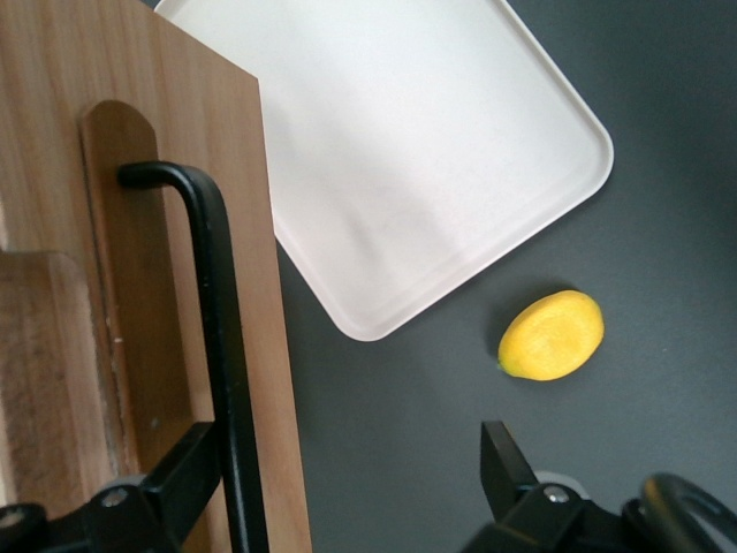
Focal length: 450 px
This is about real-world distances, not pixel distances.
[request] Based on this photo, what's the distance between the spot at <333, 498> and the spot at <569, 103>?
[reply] approx. 0.418 m
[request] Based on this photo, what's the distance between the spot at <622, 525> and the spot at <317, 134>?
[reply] approx. 0.373 m
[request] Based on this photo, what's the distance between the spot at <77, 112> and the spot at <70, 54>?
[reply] approx. 0.017 m
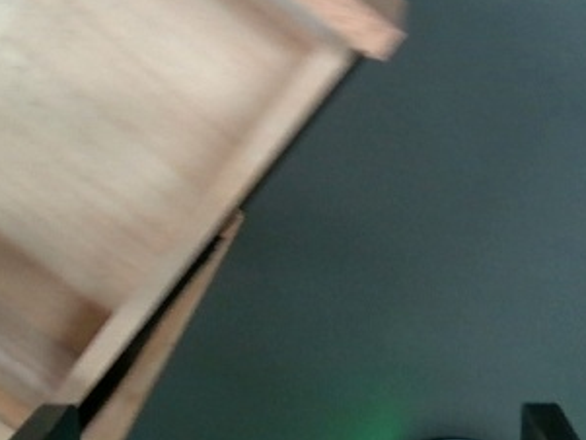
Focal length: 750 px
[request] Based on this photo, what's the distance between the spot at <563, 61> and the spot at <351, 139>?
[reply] approx. 0.182 m
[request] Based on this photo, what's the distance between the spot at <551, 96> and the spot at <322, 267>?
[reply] approx. 0.248 m
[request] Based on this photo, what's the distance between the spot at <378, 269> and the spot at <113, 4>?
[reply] approx. 0.393 m
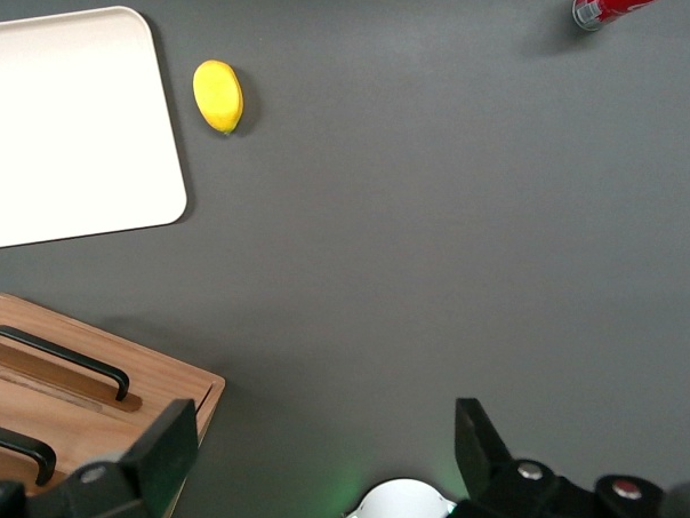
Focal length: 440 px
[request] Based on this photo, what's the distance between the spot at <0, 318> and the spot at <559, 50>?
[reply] approx. 0.810 m
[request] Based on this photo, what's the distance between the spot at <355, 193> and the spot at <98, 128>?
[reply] approx. 0.347 m
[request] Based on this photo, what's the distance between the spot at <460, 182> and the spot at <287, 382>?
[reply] approx. 0.385 m
